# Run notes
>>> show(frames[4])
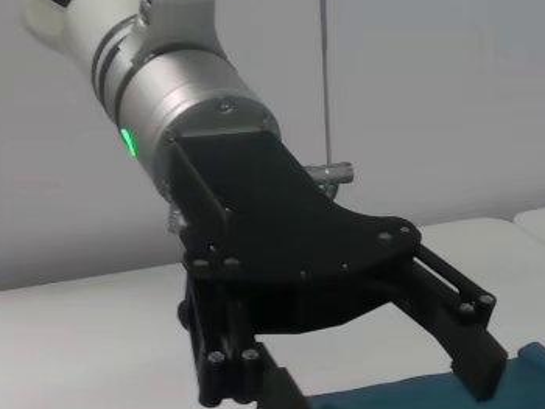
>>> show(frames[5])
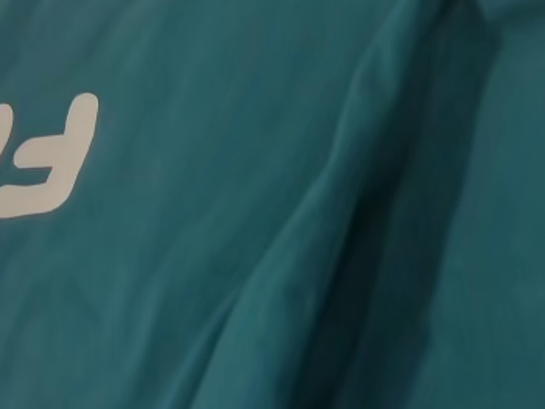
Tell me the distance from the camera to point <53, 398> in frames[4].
The range from the camera to point <53, 398> in frames[4] is 0.657 metres.

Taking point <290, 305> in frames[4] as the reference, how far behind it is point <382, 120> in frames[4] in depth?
Seen from the camera, point <382, 120> in frames[4] lies further off than point <290, 305> in frames[4] by about 0.546 metres.

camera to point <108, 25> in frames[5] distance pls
The distance from the camera to point <108, 25> in frames[5] is 0.352 metres.

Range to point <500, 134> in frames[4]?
The photo places point <500, 134> in frames[4] at a depth of 0.935 metres.

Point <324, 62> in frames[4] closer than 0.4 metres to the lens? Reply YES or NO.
NO

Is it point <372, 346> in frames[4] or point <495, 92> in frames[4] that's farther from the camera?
In terms of distance to the camera, between point <372, 346> in frames[4] and point <495, 92> in frames[4] the larger belongs to point <495, 92> in frames[4].

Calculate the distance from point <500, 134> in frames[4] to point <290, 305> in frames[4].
Point <500, 134> in frames[4] and point <290, 305> in frames[4] sit about 0.630 metres from each other.

